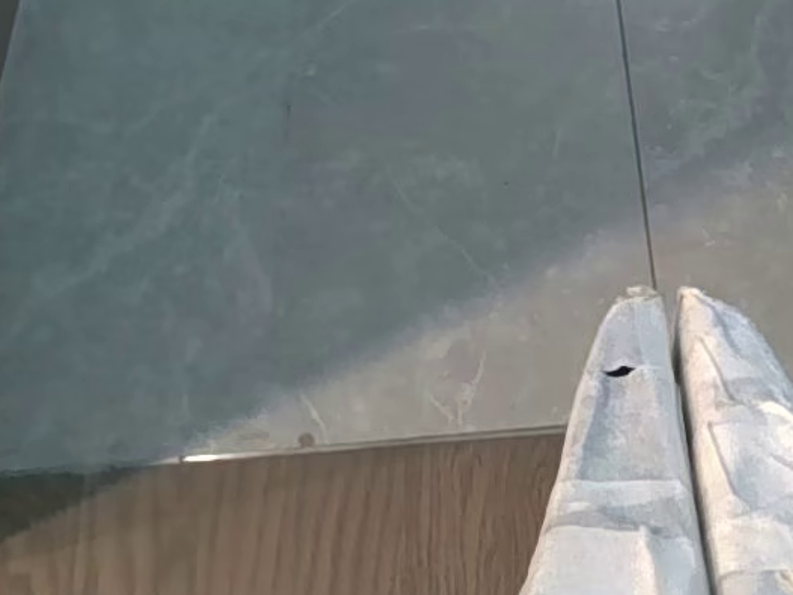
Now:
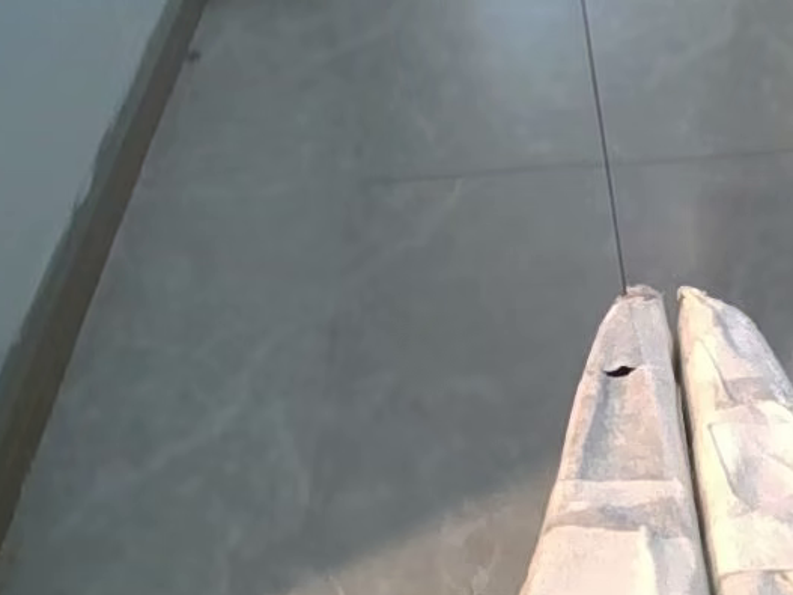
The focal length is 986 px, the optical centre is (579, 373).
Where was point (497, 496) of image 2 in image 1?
[481, 301]
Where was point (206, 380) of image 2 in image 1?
[147, 163]
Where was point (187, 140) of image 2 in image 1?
out of view
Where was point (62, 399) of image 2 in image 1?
out of view
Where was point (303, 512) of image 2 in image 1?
[266, 321]
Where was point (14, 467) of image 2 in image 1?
out of view
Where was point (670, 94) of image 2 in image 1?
out of view
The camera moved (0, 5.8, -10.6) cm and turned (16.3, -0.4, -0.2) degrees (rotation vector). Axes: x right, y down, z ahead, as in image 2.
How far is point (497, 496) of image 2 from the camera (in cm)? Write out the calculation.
In image 1: (481, 301)
Lens distortion: small
With the camera's turn undone = (481, 301) rotated by (-16.3, 0.4, 0.2) degrees = (486, 584)
Shift in y = 584 - 496 = 88 px
Pixels from centre = 584 - 373 = 211 px
Depth = (focal length * move down - pixels from centre * move ahead) / shift = (986 * 5.8 - 211 * (-10.6)) / 88 = (5718.8 - (-2236.6)) / 88 = 7955.4 / 88 = 90.4 cm
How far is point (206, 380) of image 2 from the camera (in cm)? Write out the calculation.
In image 1: (147, 163)
Lens distortion: small
With the camera's turn undone = (147, 163) rotated by (-16.3, 0.4, 0.2) degrees = (164, 445)
Shift in y = 445 - 380 = 65 px
Pixels from centre = 445 - 373 = 72 px
Depth = (focal length * move down - pixels from centre * move ahead) / shift = (986 * 5.8 - 72 * (-10.6)) / 65 = (5718.8 - (-763.2)) / 65 = 6482 / 65 = 99.7 cm
